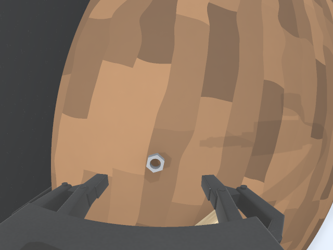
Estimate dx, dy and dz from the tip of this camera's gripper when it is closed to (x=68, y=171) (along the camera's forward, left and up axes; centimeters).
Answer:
(12.8, 17.5, -4.1)

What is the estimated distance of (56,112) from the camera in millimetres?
240

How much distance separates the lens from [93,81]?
23.8cm

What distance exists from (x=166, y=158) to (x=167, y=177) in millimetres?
35

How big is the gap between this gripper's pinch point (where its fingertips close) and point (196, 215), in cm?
19.8

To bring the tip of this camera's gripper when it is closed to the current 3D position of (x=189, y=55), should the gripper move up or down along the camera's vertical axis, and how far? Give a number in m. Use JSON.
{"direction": "up", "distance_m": 0.159}

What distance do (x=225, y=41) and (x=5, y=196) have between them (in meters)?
0.800

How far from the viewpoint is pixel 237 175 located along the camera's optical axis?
25.5 centimetres

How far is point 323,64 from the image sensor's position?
0.806ft

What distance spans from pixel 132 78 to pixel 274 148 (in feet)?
0.947

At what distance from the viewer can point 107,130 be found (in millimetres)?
244

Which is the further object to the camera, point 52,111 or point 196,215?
point 52,111

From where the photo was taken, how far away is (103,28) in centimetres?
23.2

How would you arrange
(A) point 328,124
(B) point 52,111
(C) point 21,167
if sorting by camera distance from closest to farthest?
(A) point 328,124 → (C) point 21,167 → (B) point 52,111

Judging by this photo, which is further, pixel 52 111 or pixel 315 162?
pixel 52 111

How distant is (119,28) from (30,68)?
1.435ft

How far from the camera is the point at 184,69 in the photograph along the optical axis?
0.241 metres

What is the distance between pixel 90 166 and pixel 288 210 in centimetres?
45.8

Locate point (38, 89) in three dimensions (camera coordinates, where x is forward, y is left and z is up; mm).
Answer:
(470, 506, 139)

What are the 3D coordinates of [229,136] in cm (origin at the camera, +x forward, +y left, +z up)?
(25.0, -10.6, -2.1)

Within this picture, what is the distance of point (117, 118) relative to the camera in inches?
9.59

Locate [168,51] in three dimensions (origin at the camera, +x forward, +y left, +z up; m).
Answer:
(0.238, -0.004, 0.120)

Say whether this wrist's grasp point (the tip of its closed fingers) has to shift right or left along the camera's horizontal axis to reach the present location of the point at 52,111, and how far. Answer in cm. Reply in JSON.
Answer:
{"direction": "left", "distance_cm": 51.6}

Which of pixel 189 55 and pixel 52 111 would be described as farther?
pixel 52 111

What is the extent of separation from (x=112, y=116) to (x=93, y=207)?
0.594ft

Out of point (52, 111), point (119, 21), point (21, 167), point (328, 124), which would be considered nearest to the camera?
point (119, 21)

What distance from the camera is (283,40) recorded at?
24.0cm
